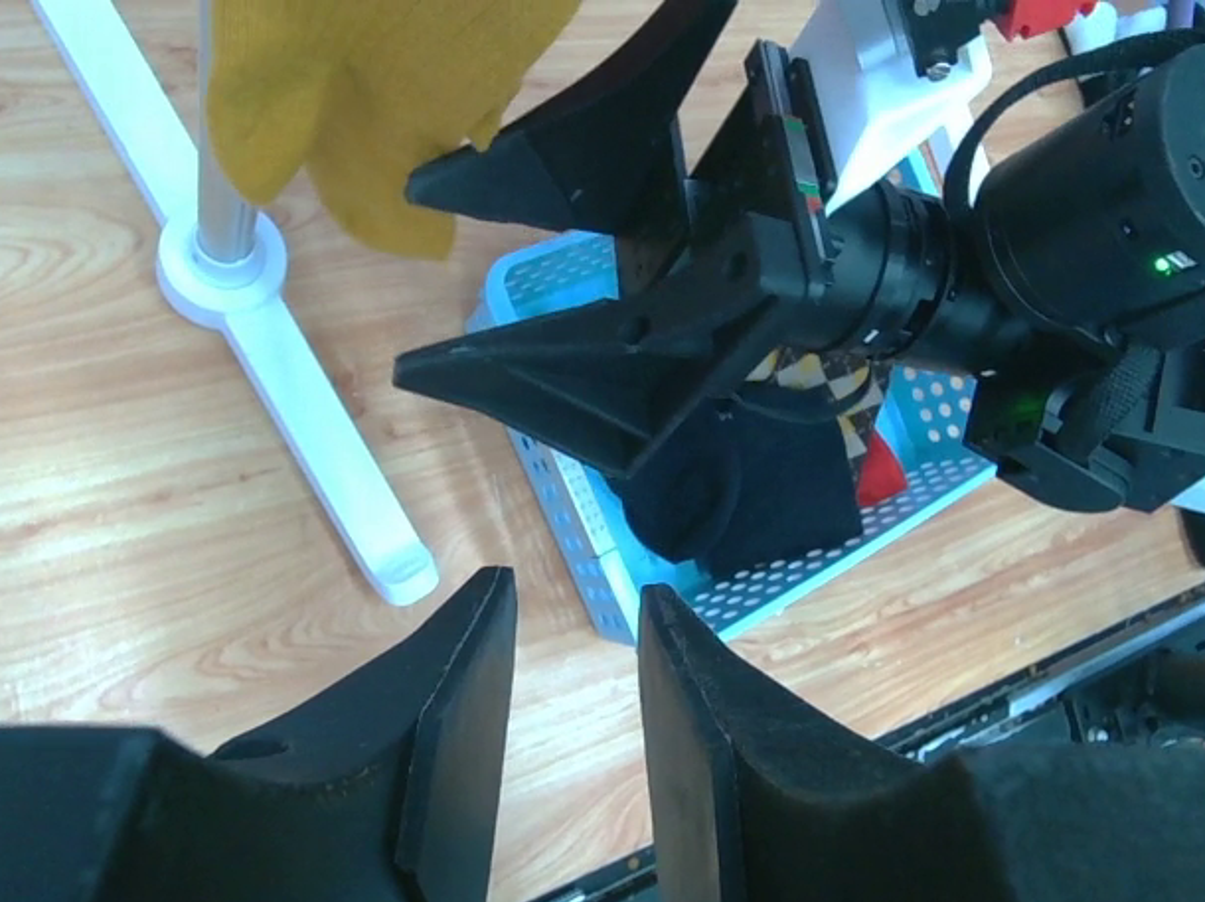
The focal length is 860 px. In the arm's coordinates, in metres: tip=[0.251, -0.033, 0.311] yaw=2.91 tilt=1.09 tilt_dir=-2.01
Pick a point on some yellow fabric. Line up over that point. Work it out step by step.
Yellow fabric: pixel (354, 83)
Spot straight below the gripper: (344, 610)
Gap right in the picture ~ -0.034 m
Gap up in the picture ~ 0.147 m
Picture right, in the arm's axes = (cos(yaw), sin(yaw)) = (cos(2.91), sin(2.91)) = (-0.973, 0.230)
Picture up, in the arm's axes = (-sin(yaw), cos(yaw)) = (-0.230, -0.973)
Move = gap right * picture right + gap up * picture up = -0.034 * (-0.973, 0.230) + 0.147 * (-0.230, -0.973) = (-0.001, -0.151) m
Target = tip + move = (0.251, -0.033) + (-0.001, -0.151) = (0.250, -0.184) m
Distance to move = sqrt((-0.001)**2 + (-0.151)**2) = 0.151 m
Lined up to begin with (within 0.02 m)? 0.151 >= 0.02, so no
